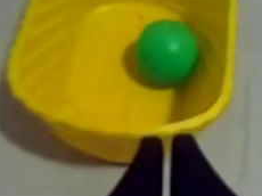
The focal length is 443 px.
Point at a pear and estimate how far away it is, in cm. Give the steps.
Location: (166, 51)
Endpoints: (167, 20), (167, 87)
Size in the image = 87 - 20 = 67 px
True size ≈ 7.1 cm
Distance from the camera = focal length · true size / size in the image = 443 · 7.1 / 67 = 46.9 cm
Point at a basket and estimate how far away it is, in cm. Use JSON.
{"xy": [35, 57], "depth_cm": 40.6}
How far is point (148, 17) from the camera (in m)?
0.54
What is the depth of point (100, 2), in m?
0.53
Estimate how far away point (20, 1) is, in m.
0.55
